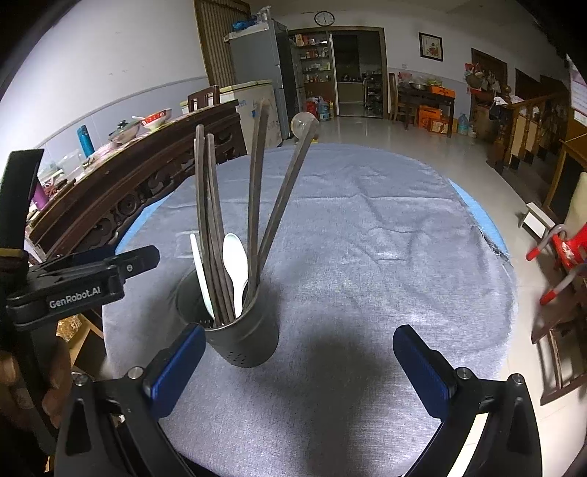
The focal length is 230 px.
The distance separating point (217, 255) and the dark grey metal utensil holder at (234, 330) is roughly 0.074m.
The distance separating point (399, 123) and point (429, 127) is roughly 0.578m.
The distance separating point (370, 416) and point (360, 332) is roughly 0.100m.
